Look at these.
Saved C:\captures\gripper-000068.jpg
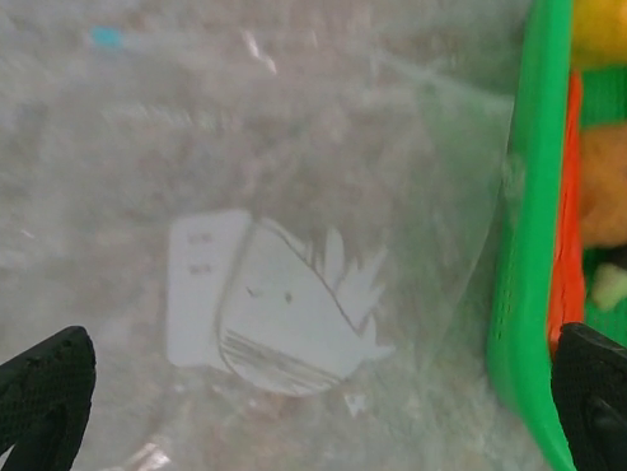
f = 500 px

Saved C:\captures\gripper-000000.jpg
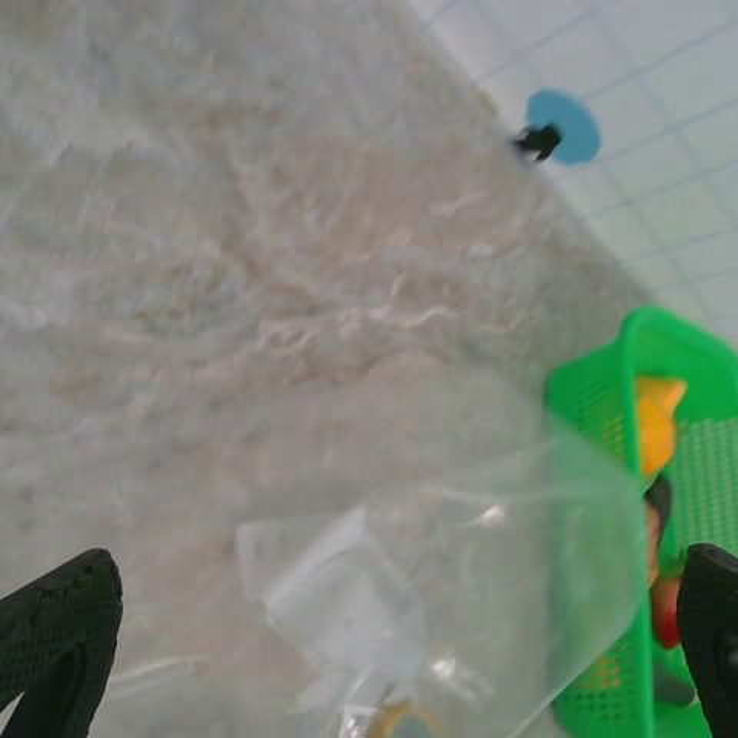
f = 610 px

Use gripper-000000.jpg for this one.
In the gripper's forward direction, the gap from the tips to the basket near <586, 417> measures 34.5 centimeters.
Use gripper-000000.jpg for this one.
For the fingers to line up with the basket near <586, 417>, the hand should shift 15.4 centimeters right.
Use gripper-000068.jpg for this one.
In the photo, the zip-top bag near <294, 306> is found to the left of the gripper.
